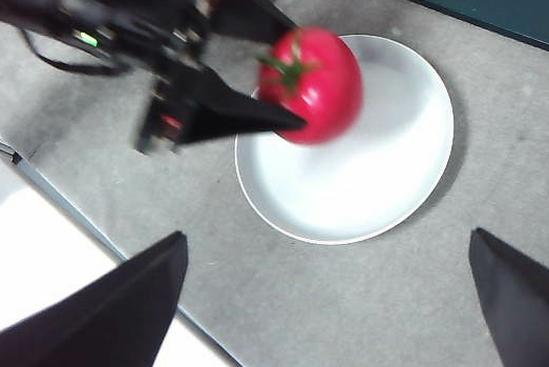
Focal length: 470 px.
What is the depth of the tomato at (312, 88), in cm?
30.6
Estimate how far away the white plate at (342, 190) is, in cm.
37.8
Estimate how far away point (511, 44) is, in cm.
39.2
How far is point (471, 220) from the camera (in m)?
0.35
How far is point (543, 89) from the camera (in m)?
0.37
